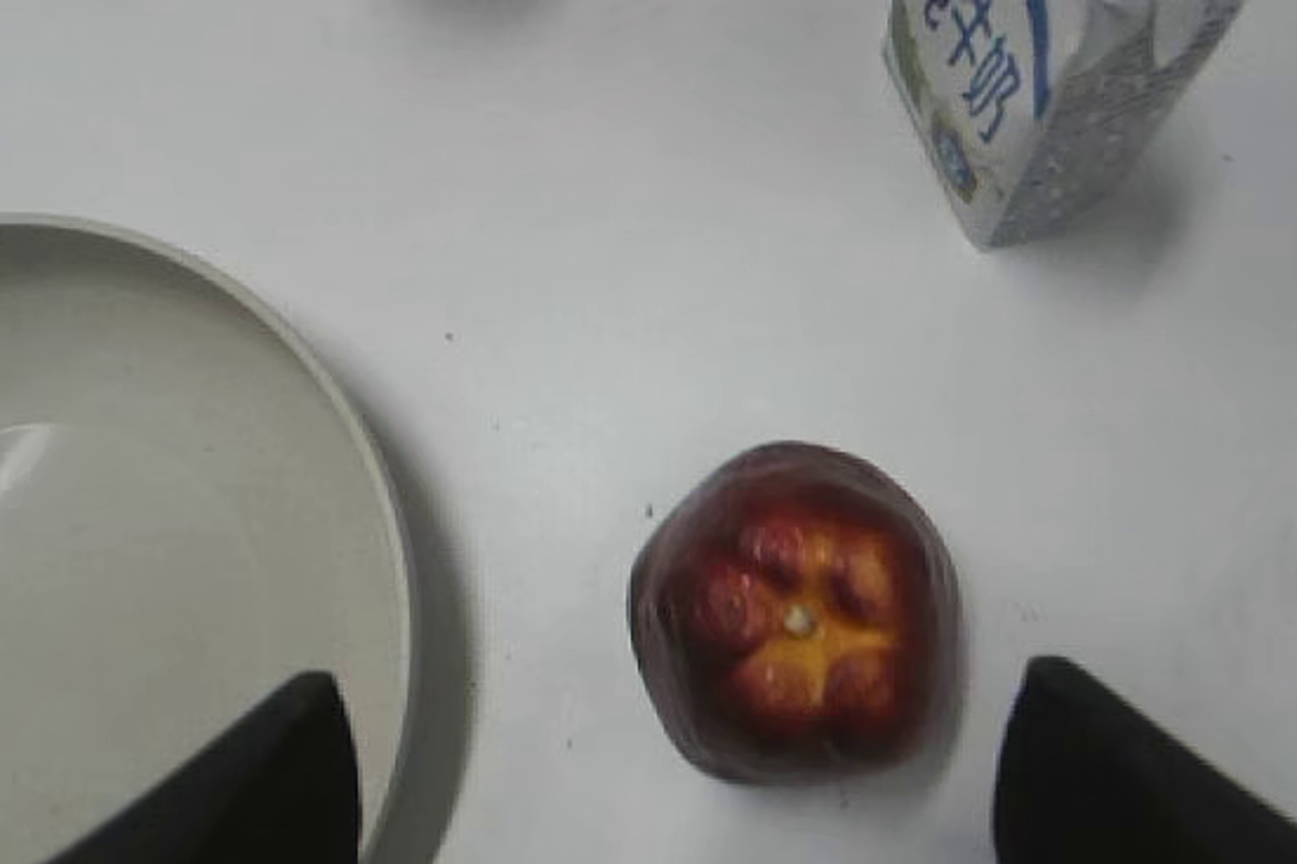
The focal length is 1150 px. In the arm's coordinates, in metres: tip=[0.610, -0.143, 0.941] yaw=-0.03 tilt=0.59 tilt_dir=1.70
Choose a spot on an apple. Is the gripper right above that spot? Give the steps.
Apple: at (801, 613)
Spot straight below the gripper: (723, 739)
Error right in the image ≈ 0.013 m
Error up in the image ≈ 0.020 m
Image right, in the arm's axes = (cos(yaw), sin(yaw)) = (cos(-0.03), sin(-0.03)) = (1.000, -0.030)
Image up, in the arm's axes = (-sin(yaw), cos(yaw)) = (0.030, 1.000)
Move = error right * image right + error up * image up = 0.013 * (1.000, -0.030) + 0.020 * (0.030, 1.000) = (0.014, 0.020) m
Goal = tip + move = (0.610, -0.143) + (0.014, 0.020) = (0.624, -0.123) m
Distance to move = sqrt(0.014^2 + 0.020^2) = 0.024 m
Lined up (within 0.02 m)? 0.024 >= 0.02, so no
